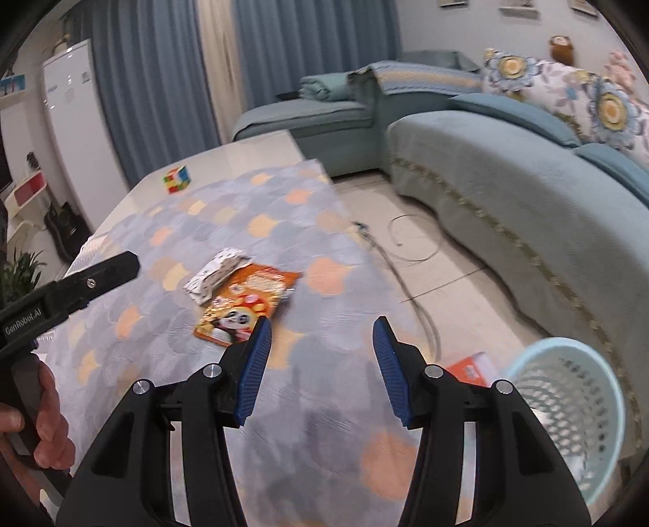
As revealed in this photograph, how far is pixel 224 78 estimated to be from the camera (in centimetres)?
152.1

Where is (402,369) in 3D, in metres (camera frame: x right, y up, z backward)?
(0.028, -0.038, -0.080)

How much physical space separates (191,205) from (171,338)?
1.053ft

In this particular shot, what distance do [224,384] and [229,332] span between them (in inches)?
5.86

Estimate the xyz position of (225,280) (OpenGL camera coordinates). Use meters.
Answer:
(-0.111, -0.019, -0.265)

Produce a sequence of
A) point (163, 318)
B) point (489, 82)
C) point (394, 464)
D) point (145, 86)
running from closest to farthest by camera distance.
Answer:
point (394, 464) → point (163, 318) → point (489, 82) → point (145, 86)

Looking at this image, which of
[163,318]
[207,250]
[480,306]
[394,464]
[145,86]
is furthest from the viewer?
[145,86]

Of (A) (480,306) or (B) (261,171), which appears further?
(A) (480,306)

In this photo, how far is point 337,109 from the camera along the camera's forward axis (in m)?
1.08

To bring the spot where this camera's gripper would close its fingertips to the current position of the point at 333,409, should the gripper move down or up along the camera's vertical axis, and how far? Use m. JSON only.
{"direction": "down", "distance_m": 0.070}

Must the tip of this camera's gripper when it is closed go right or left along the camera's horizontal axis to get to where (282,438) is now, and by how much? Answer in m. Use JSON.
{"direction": "left", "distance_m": 0.032}

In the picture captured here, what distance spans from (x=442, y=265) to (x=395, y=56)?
2.20 meters

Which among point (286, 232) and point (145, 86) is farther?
point (145, 86)

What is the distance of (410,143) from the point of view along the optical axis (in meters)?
0.91

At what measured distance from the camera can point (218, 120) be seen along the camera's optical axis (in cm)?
173.3

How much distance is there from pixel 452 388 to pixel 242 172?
2.106ft

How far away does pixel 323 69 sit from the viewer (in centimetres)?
169.7

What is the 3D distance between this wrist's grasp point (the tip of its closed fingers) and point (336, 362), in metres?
0.07

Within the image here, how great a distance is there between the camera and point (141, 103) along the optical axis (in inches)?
53.25

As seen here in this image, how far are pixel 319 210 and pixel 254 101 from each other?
1.97 meters

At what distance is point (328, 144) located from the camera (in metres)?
1.17

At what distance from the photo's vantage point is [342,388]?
172mm

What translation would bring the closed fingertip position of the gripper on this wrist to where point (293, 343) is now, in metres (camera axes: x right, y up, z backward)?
(-0.028, -0.033, -0.079)

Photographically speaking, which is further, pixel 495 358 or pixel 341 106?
pixel 341 106

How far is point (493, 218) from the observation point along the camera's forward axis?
61.2 centimetres

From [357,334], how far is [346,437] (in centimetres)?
8.9

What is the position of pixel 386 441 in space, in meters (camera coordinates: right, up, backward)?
(0.042, -0.121, -0.136)
